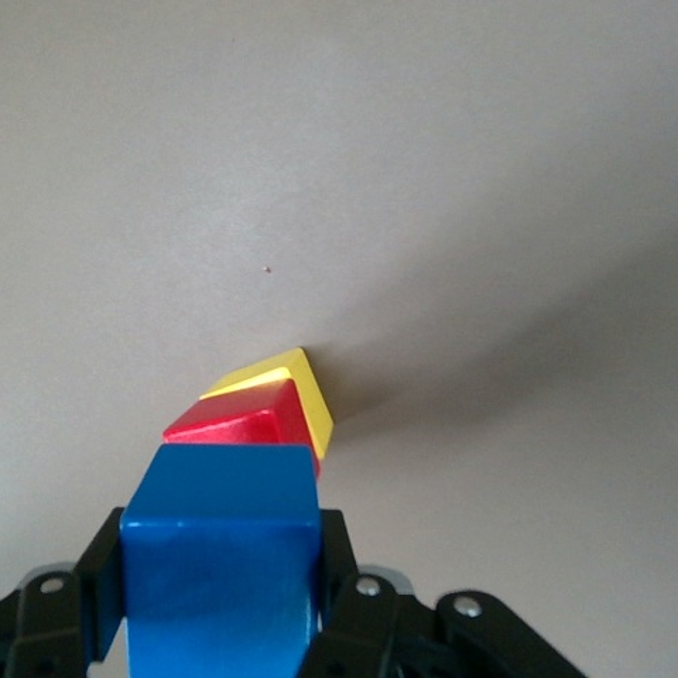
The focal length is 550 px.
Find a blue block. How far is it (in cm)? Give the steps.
Location: (219, 544)
Edges: (122, 560), (318, 560)
Size in pixels = 318 - 122 = 196 px
Actual size ≈ 4.7 cm
Depth = focal length * actual size / size in pixels = 550 * 4.7 / 196 = 13.2 cm
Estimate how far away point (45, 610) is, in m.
0.10
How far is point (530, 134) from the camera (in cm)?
26.2
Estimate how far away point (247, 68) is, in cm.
28.4
